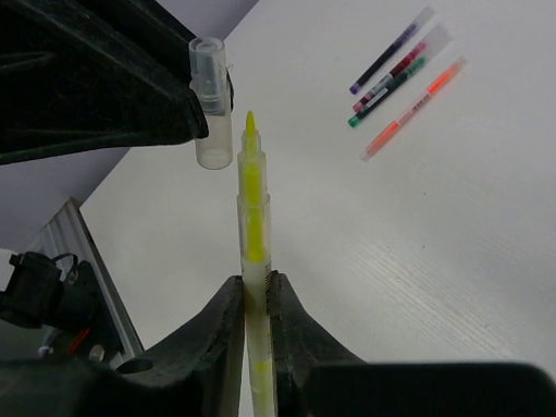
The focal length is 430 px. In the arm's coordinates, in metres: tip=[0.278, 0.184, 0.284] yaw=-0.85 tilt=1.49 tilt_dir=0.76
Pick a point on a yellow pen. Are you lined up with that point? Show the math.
Yellow pen: at (254, 197)
Where the gripper would land if lowered straight down: (437, 415)
Gap right in the picture ~ 0.019 m (measured in the arm's xy plane; from this camera angle, the point appears left of the landing spot)
Gap up in the picture ~ 0.008 m
Picture right, in the arm's axes = (cos(yaw), sin(yaw)) = (cos(-0.85), sin(-0.85)) = (0.660, -0.751)
Picture up, in the arm's axes = (-sin(yaw), cos(yaw)) = (0.751, 0.660)
Move = gap right * picture right + gap up * picture up = 0.019 * (0.660, -0.751) + 0.008 * (0.751, 0.660) = (0.019, -0.009) m
Goal = tip + move = (0.278, 0.184) + (0.019, -0.009) = (0.297, 0.175) m
Length of the move = sqrt(0.019**2 + (-0.009)**2) = 0.021 m
Lined up (within 0.02 m)? 0.021 >= 0.02, so no
